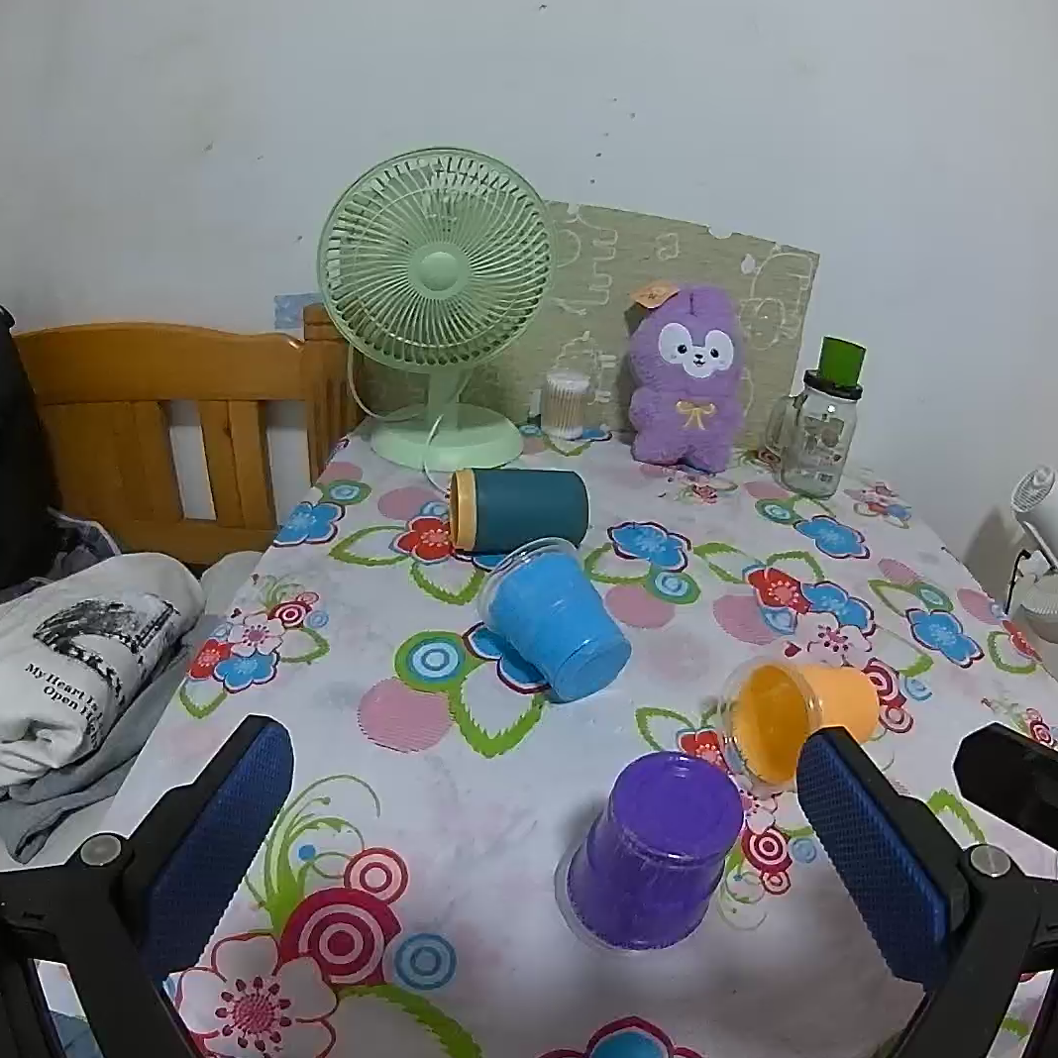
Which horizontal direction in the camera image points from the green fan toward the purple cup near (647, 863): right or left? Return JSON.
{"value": "right"}
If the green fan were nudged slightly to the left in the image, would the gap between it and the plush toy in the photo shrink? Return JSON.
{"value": "no"}
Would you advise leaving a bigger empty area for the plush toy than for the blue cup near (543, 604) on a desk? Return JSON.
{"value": "yes"}
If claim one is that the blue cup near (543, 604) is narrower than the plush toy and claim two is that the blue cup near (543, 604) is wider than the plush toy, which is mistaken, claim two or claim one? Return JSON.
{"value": "claim two"}
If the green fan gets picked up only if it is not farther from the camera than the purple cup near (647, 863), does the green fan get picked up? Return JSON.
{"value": "no"}
